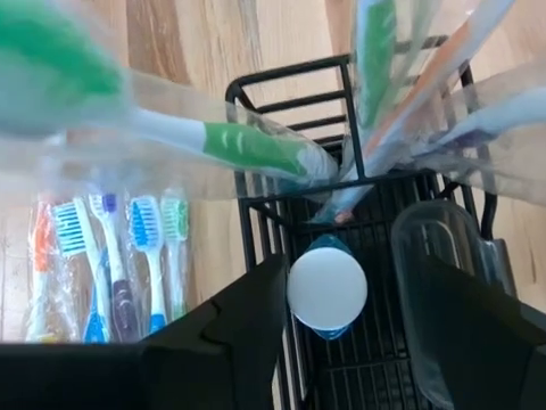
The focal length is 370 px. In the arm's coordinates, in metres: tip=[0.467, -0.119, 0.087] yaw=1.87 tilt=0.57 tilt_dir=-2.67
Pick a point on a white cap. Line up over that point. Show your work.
White cap: at (327, 287)
Where the gripper would land: (353, 268)
Error right in the image ≈ -0.007 m
Error up in the image ≈ -0.005 m
Image right, in the arm's axes = (cos(yaw), sin(yaw)) = (cos(1.87), sin(1.87)) = (-0.295, 0.956)
Image up, in the arm's axes = (-sin(yaw), cos(yaw)) = (-0.956, -0.295)
Move = error right × image right + error up × image up = -0.007 × (-0.295, 0.956) + (-0.005) × (-0.956, -0.295) = (0.007, -0.005) m
Target = tip + move = (0.467, -0.119) + (0.007, -0.005) = (0.474, -0.124) m
Length of the move = √(0.007² + (-0.005)²) = 0.009 m
Lined up before the move (within 0.02 m)? 0.009 < 0.02, so yes
